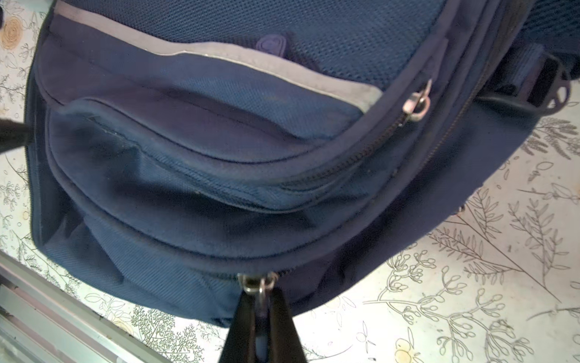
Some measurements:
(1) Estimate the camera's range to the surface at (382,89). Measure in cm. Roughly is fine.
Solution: Close to 7 cm.
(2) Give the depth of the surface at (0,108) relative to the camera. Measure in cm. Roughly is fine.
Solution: Depth: 26 cm.
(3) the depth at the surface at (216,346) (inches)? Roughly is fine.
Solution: Roughly 9 in.
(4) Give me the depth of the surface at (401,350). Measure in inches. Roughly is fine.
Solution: The depth is 8 in.
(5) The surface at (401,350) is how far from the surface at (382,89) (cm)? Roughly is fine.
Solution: Looks like 19 cm.
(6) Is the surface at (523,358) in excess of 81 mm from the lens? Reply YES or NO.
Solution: YES
